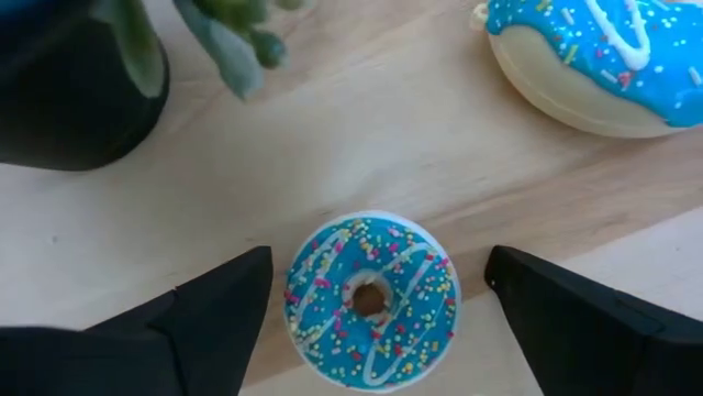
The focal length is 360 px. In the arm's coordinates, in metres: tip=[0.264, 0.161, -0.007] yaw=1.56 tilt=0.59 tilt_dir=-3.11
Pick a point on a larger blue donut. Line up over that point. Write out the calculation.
Larger blue donut: at (599, 55)
Going straight down, the gripper lands at: (386, 264)
Error right in the image ~ 0.063 m
Error up in the image ~ 0.059 m
Image right, in the arm's axes = (cos(yaw), sin(yaw)) = (cos(1.56), sin(1.56)) = (0.011, 1.000)
Image up, in the arm's axes = (-sin(yaw), cos(yaw)) = (-1.000, 0.011)
Move = error right * image right + error up * image up = 0.063 * (0.011, 1.000) + 0.059 * (-1.000, 0.011) = (-0.058, 0.064) m
Target = tip + move = (0.264, 0.161) + (-0.058, 0.064) = (0.206, 0.225) m
Length of the move = sqrt((-0.058)**2 + 0.064**2) = 0.086 m
Lined up already (within 0.02 m)? 0.086 >= 0.02, so no
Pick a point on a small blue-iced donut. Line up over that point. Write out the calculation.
Small blue-iced donut: at (369, 299)
Going straight down, the gripper lands at: (386, 264)
Error right in the image ~ -0.006 m
Error up in the image ~ -0.010 m
Image right, in the arm's axes = (cos(yaw), sin(yaw)) = (cos(1.56), sin(1.56)) = (0.011, 1.000)
Image up, in the arm's axes = (-sin(yaw), cos(yaw)) = (-1.000, 0.011)
Move = error right * image right + error up * image up = -0.006 * (0.011, 1.000) + (-0.010) * (-1.000, 0.011) = (0.010, -0.006) m
Target = tip + move = (0.264, 0.161) + (0.010, -0.006) = (0.274, 0.155) m
Length of the move = sqrt(0.010**2 + (-0.006)**2) = 0.012 m
Lined up already (within 0.02 m)? 0.012 < 0.02, so yes
